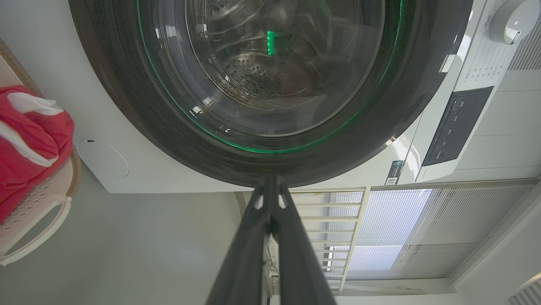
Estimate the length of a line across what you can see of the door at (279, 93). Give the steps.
Physical span ≈ 46.8 cm
Edge pixels: (107, 93), (434, 93)
Span in pixels = 434 − 107 = 327 px
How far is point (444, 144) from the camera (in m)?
0.371
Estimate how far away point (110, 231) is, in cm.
53.3
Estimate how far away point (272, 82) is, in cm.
35.8
